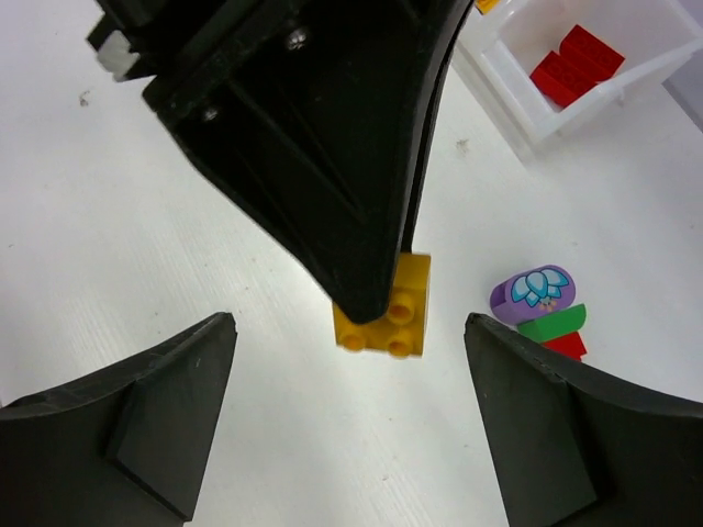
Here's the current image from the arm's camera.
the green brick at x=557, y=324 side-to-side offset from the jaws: Right by 17 cm.
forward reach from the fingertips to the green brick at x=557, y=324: 11 cm.
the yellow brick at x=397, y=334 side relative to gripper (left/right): Right.
